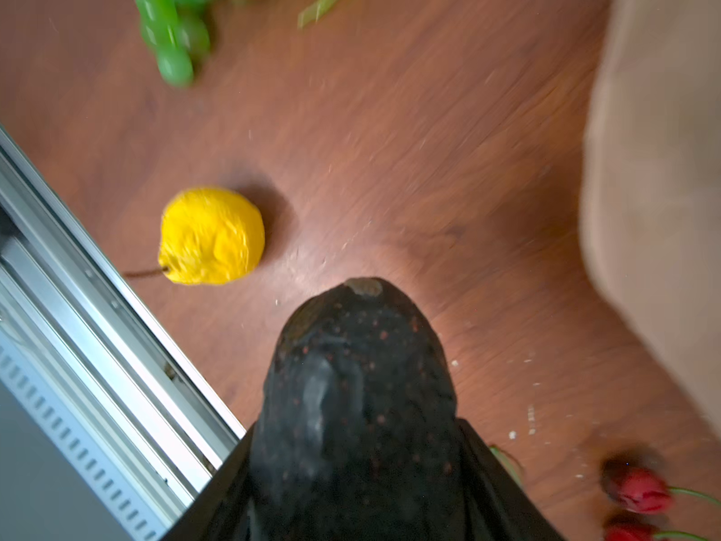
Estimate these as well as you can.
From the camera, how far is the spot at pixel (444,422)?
6.7 centimeters
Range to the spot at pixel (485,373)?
19.2 centimeters
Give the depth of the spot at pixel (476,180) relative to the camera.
17.1 centimeters
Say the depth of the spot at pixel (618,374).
17.7 centimeters
